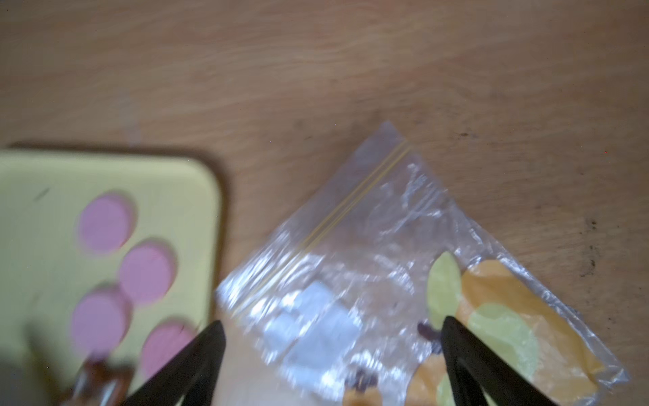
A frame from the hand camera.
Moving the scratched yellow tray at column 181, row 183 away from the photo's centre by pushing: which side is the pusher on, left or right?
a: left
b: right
b
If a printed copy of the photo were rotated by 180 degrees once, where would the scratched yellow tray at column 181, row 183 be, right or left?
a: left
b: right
b
